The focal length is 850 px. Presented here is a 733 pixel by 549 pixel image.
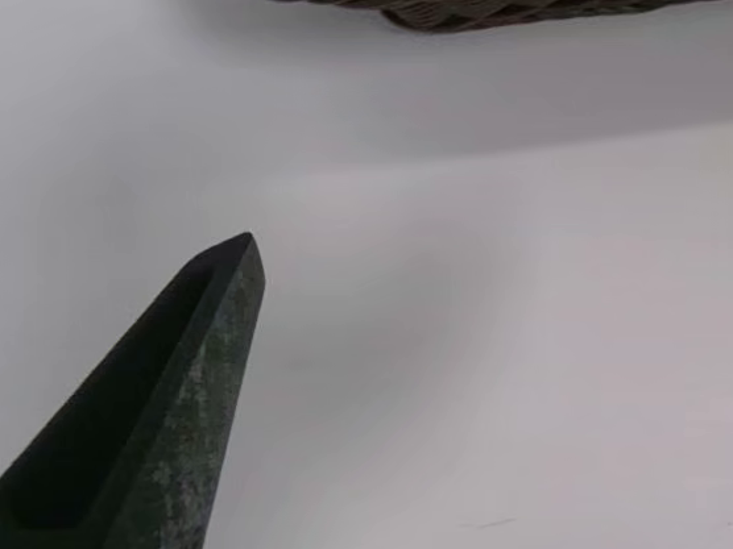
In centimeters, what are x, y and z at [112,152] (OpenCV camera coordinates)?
(-9.4, -4.6, 34.7)

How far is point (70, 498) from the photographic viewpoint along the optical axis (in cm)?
8.2

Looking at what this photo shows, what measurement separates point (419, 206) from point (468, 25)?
69 millimetres

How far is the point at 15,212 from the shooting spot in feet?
1.153

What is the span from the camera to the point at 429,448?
0.948 feet

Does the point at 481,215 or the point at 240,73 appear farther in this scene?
the point at 240,73

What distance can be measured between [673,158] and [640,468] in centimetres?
10.9

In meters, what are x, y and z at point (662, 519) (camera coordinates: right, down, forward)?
(0.096, 0.080, 0.263)

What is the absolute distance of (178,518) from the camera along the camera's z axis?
0.094 meters

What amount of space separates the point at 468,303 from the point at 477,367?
23 mm

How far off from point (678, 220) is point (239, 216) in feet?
0.522

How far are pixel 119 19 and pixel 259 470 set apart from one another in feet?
0.616

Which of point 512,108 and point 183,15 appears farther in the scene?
point 183,15

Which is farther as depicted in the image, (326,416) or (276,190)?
(276,190)

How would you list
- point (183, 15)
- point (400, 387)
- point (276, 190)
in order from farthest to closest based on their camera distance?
point (183, 15), point (276, 190), point (400, 387)

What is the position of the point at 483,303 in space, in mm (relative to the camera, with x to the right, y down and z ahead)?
(41, 10, 295)

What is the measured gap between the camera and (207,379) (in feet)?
0.341

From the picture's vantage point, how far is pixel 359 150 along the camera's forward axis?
32.0cm

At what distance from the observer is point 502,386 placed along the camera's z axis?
0.941 feet

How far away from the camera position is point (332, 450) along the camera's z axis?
29.8 centimetres

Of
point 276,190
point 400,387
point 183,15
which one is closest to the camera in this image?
point 400,387

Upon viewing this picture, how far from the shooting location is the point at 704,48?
0.294 metres

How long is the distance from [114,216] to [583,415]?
0.623 ft
